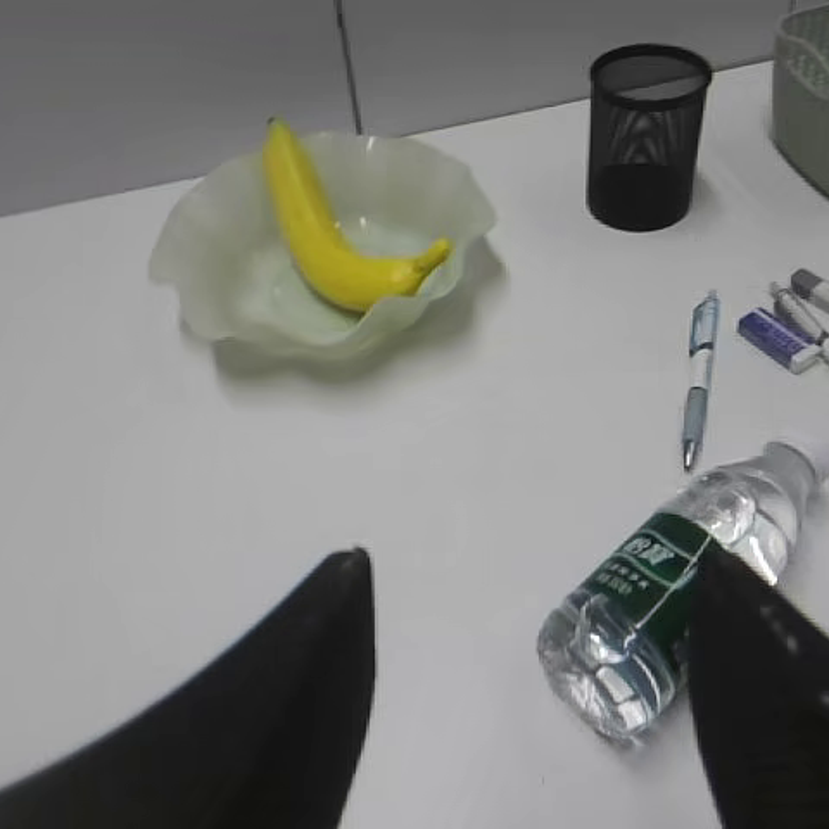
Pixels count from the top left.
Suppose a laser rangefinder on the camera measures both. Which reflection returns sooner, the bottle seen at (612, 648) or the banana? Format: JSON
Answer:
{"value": "the bottle"}
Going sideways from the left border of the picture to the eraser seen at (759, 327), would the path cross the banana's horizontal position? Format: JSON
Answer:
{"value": "yes"}
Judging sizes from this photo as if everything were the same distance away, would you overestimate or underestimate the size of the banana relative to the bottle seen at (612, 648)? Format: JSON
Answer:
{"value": "underestimate"}
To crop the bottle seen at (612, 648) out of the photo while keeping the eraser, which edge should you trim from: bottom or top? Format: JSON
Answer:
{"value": "bottom"}
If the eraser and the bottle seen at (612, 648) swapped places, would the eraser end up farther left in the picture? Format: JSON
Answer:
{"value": "yes"}
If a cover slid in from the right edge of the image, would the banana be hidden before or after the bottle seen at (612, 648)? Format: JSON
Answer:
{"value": "after"}
